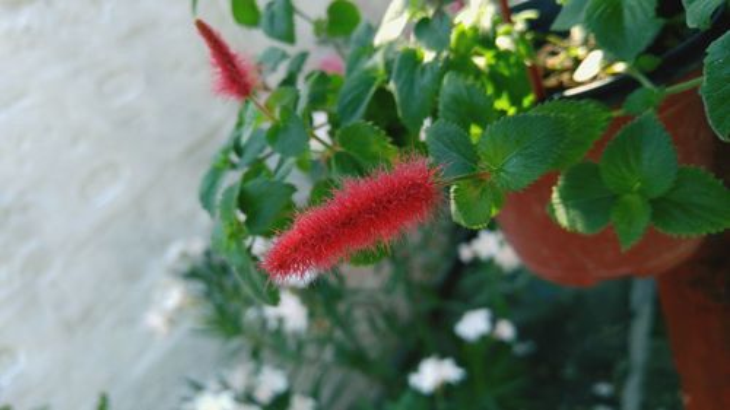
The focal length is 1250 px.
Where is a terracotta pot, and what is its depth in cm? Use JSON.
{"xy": [605, 244], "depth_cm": 54.0}
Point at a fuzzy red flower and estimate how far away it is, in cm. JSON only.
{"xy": [355, 219], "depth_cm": 38.8}
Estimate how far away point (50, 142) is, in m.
0.751
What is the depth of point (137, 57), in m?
0.807
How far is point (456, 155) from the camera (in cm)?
42.6
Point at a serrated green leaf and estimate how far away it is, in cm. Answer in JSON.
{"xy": [640, 159], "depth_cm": 46.1}
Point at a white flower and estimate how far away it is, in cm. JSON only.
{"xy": [435, 374], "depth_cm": 78.8}
